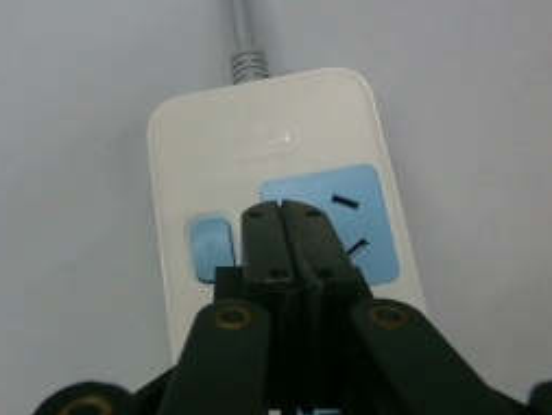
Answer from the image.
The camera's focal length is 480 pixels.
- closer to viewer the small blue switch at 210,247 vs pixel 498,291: The small blue switch at 210,247.
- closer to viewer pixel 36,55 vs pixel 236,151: Pixel 236,151.
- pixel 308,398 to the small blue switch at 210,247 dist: 6.6 cm.
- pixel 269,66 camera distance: 18.4 cm.
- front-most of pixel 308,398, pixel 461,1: Pixel 308,398.
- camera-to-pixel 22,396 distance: 15.6 cm.
